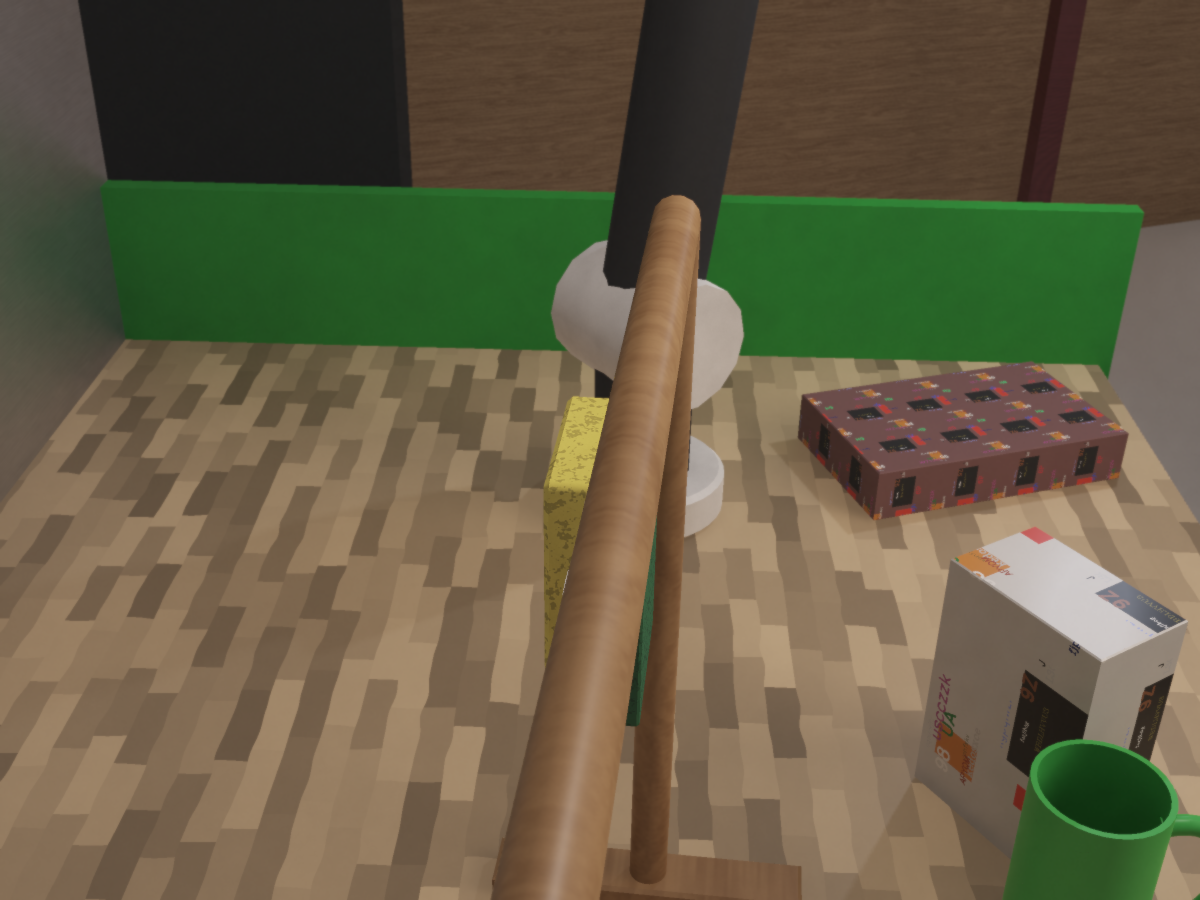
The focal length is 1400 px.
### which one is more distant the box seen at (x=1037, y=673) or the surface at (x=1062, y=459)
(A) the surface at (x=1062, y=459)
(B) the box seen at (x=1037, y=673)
A

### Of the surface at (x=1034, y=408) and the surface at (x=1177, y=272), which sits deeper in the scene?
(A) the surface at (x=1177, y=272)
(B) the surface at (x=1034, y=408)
A

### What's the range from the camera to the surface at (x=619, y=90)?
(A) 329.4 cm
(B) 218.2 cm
A

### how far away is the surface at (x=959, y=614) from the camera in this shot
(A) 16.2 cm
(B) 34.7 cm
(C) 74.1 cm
C

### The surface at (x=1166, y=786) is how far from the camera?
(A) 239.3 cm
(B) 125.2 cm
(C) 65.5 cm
C

